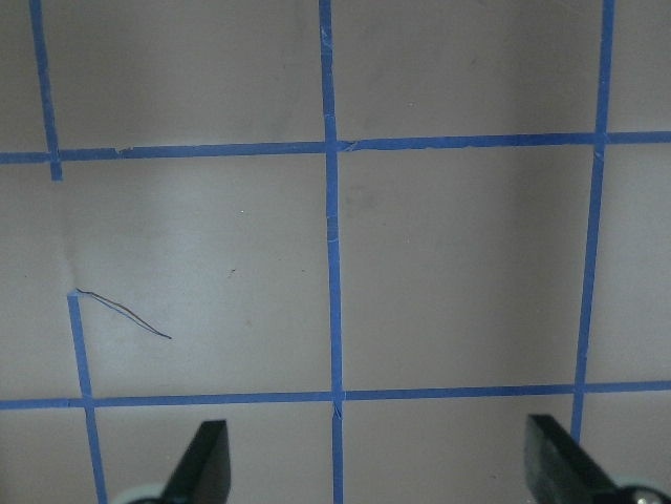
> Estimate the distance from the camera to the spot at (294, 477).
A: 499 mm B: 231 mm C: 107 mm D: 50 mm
A
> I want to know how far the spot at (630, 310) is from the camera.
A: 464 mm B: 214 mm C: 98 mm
A
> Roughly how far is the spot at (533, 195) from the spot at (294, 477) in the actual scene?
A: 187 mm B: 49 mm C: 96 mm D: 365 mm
D
